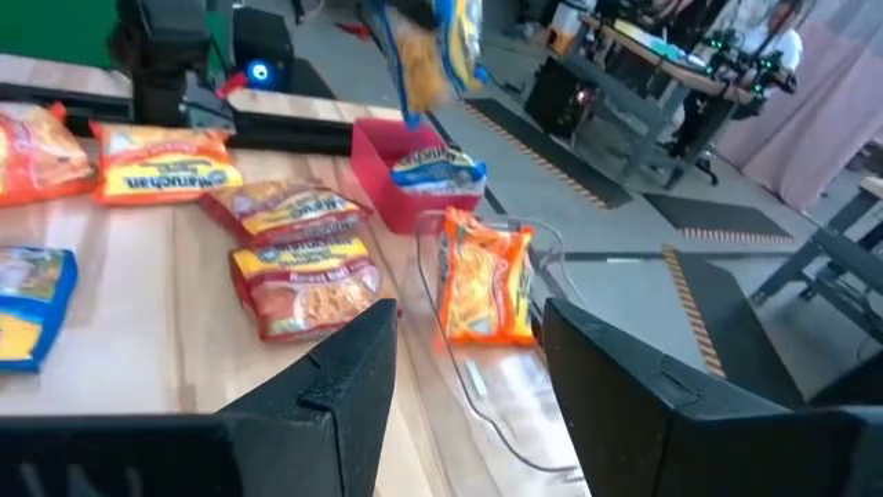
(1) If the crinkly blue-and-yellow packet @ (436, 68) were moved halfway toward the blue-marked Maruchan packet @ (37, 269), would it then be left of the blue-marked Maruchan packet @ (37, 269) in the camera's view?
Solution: no
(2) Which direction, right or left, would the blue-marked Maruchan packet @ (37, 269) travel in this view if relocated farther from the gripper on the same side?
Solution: left
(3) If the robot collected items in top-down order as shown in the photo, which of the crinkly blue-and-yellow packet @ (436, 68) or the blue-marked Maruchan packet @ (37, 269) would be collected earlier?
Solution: the crinkly blue-and-yellow packet
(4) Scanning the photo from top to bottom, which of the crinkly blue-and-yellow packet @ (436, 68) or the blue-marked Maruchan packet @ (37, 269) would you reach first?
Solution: the crinkly blue-and-yellow packet
